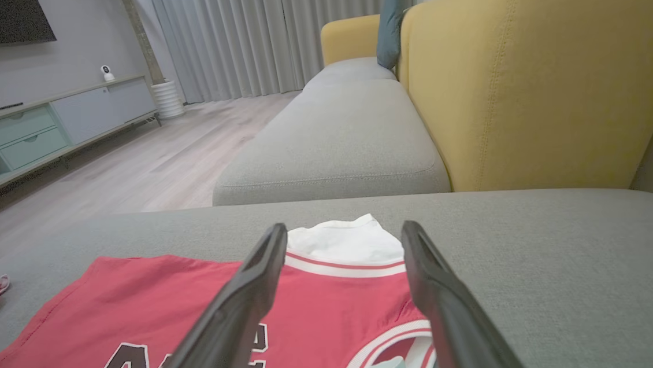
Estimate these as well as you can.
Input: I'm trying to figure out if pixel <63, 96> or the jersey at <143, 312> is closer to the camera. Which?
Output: The jersey at <143, 312>.
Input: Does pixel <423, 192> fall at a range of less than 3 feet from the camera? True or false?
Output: True.
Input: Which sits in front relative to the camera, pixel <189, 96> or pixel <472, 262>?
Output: Pixel <472, 262>.
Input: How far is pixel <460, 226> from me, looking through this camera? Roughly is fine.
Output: ~1 foot.
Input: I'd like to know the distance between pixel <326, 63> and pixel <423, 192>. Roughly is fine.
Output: ~8 feet.
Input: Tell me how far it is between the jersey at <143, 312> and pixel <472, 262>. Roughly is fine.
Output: ~1 foot.
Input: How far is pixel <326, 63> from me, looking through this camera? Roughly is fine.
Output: ~9 feet.
